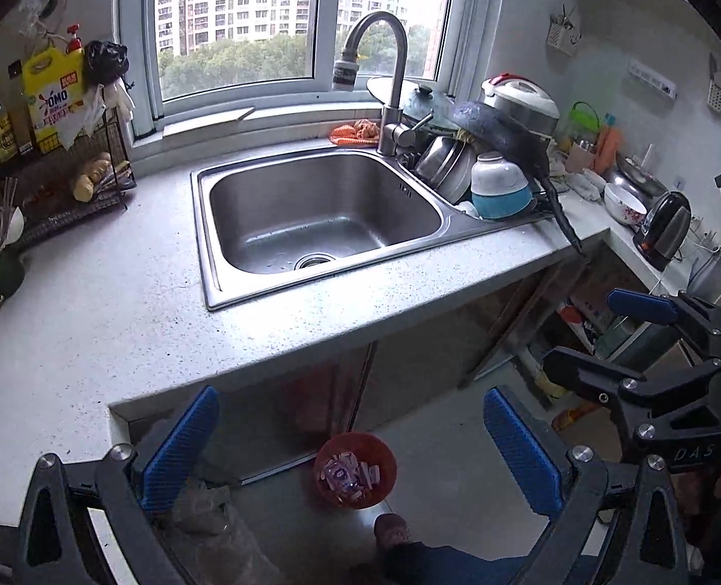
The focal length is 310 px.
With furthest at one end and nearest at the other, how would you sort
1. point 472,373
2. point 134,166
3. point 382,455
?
point 472,373, point 382,455, point 134,166

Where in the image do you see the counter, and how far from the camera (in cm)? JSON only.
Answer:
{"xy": [141, 309], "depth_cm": 29.4}

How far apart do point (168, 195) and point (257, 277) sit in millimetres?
284

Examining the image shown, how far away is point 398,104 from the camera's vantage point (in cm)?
60.4

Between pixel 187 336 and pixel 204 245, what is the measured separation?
5.54 inches

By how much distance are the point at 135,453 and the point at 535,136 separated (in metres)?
0.679

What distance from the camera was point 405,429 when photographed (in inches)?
38.92

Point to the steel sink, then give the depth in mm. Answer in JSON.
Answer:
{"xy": [319, 218], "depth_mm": 749}

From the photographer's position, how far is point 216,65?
1.818 ft

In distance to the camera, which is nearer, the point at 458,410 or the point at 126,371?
the point at 126,371

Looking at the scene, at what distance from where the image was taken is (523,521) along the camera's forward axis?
76.5 cm

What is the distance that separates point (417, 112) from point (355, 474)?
0.960 m

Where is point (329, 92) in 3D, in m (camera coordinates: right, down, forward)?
(-0.077, -0.539, 0.712)

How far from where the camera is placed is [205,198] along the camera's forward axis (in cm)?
46.6

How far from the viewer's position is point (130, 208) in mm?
419

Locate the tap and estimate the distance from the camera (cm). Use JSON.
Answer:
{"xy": [400, 76], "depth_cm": 55.1}

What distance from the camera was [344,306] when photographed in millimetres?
342

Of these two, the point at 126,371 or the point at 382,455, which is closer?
the point at 126,371

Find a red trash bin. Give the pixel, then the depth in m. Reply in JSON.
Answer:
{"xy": [356, 469], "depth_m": 0.780}

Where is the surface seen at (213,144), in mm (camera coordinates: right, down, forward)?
(-327, -334, 586)

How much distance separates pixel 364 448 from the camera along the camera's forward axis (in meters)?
0.767
